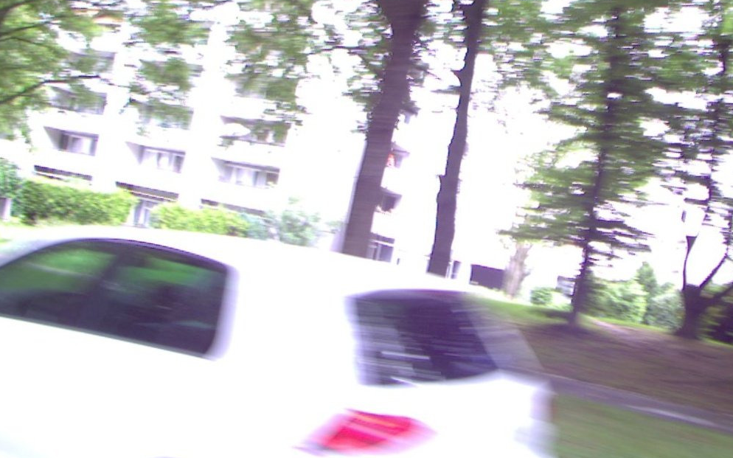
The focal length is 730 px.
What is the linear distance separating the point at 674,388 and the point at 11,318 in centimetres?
1009

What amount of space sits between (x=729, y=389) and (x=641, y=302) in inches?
1411

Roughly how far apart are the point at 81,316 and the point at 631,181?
58.3ft

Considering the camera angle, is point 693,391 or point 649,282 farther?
point 649,282

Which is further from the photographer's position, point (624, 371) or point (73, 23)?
point (73, 23)

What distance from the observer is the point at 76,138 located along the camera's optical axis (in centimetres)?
5441

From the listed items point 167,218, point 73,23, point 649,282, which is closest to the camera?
point 73,23

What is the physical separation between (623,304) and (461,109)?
3335 cm

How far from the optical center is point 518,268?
3864 centimetres

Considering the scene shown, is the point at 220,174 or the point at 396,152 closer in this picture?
the point at 396,152

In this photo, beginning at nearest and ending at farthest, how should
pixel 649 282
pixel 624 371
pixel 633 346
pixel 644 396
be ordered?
1. pixel 644 396
2. pixel 624 371
3. pixel 633 346
4. pixel 649 282

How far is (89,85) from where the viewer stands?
17174mm

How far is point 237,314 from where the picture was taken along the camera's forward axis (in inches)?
110

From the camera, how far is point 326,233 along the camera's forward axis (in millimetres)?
43501

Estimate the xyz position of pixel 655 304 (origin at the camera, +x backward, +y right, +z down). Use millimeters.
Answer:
(-45755, 19154, 4809)

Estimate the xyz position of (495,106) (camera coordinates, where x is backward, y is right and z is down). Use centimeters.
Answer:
(-2036, 366, -333)

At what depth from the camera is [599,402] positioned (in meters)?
8.92

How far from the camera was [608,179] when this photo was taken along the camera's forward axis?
16.3 meters

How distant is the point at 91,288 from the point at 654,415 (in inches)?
265

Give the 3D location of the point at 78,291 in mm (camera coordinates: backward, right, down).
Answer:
(-3347, -1206, 262)

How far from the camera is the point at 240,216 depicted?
42.7 metres

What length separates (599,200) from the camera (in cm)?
1493

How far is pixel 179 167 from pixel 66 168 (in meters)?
7.69
